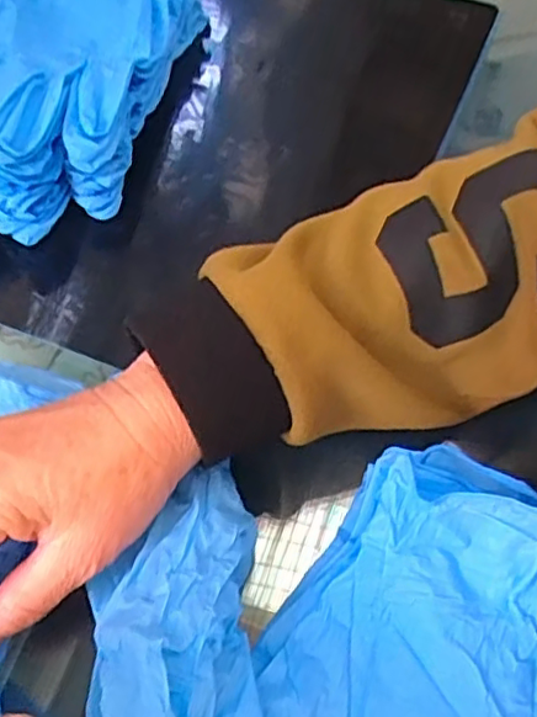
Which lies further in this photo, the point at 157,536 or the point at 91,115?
the point at 91,115

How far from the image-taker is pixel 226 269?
314 mm

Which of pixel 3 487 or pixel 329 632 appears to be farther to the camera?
pixel 329 632

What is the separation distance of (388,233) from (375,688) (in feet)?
0.620

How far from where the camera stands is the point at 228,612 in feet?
0.849

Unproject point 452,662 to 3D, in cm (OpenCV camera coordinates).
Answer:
(7.1, 11.8, 26.4)

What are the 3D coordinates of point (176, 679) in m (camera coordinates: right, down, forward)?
(-0.032, 0.114, 0.236)

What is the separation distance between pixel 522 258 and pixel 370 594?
15.4cm

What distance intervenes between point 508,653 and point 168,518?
147mm

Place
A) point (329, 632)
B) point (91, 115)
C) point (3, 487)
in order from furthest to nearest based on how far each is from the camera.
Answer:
point (91, 115), point (329, 632), point (3, 487)

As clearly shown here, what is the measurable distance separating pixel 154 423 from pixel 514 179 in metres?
0.182

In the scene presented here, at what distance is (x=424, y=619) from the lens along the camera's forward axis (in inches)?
10.68

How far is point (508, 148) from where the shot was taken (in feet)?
1.133

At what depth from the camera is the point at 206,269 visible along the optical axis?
0.334m

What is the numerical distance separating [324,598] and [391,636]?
0.031 m

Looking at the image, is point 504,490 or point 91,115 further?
point 91,115

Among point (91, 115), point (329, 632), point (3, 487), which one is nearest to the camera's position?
point (3, 487)

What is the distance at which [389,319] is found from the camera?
30.7 cm

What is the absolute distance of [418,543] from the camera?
0.283 metres

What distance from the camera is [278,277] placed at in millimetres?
289

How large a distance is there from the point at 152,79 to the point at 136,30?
0.030m

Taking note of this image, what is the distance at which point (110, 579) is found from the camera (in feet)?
0.957

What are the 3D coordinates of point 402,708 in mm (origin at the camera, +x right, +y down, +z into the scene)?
(51, 135, 258)
